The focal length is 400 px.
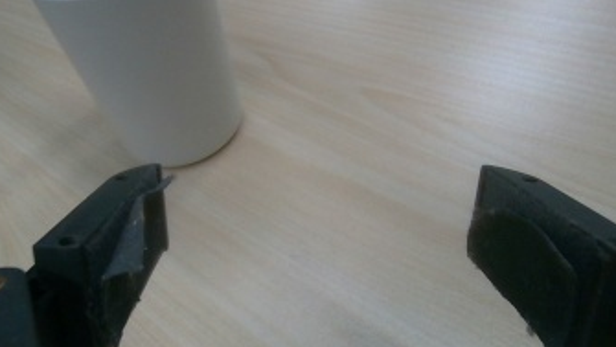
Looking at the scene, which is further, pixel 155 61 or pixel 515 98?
pixel 515 98

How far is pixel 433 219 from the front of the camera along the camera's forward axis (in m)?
0.175

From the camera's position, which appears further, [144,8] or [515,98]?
[515,98]

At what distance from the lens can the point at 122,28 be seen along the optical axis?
0.477ft

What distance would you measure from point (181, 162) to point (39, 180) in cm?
8.4

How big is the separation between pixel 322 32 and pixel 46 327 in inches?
10.39

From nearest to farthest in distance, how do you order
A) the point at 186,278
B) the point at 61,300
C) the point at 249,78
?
the point at 61,300 → the point at 186,278 → the point at 249,78

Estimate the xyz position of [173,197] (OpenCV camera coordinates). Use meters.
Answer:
(-0.067, 0.012, 0.196)

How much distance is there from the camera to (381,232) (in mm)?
173

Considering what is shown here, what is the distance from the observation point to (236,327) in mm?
150

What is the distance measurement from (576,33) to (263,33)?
20.5 cm

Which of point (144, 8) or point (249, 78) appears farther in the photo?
point (249, 78)

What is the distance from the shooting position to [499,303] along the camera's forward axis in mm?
149

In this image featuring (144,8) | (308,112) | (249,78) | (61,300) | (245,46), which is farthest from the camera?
(245,46)

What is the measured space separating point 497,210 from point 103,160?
20.3cm

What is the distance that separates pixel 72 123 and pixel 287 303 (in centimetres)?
18.7

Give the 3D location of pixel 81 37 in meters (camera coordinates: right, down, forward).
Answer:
(-0.087, -0.052, 0.146)

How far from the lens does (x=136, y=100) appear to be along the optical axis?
0.564ft

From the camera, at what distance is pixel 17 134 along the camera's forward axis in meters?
0.243

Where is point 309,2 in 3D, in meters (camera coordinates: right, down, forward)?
(0.001, -0.140, 0.321)

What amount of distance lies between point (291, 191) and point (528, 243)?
122 millimetres

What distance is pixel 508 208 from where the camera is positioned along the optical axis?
0.088 metres

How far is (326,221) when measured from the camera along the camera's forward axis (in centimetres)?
17.9
